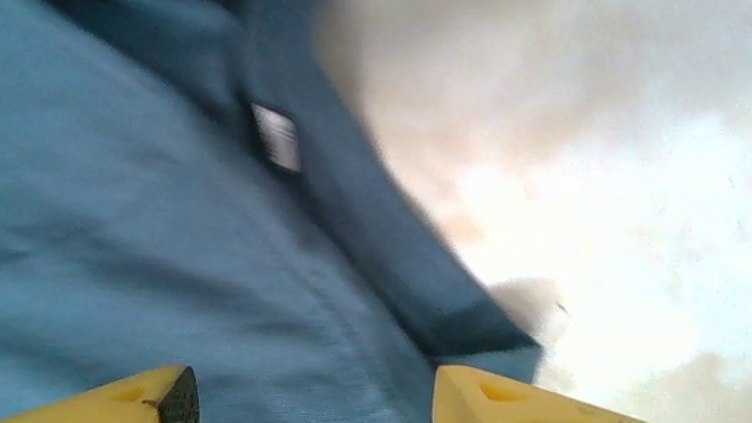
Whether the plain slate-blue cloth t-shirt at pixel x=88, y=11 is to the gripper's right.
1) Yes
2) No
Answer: 2
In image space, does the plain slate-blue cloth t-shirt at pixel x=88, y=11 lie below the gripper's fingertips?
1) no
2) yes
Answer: 1
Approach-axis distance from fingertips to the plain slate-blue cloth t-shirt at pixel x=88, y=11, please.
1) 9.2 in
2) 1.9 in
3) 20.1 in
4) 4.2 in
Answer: 4
